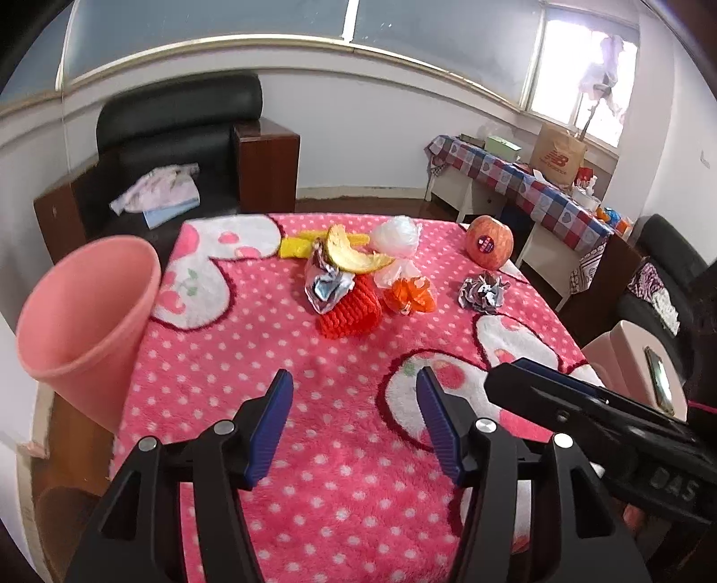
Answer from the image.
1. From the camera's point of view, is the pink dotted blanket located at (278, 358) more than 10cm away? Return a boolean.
True
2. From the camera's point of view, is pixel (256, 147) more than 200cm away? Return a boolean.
False
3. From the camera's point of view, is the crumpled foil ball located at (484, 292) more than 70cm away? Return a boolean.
False
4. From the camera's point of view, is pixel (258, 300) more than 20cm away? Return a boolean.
True
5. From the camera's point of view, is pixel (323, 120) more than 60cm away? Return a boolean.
True
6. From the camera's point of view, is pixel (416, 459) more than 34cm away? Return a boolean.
False
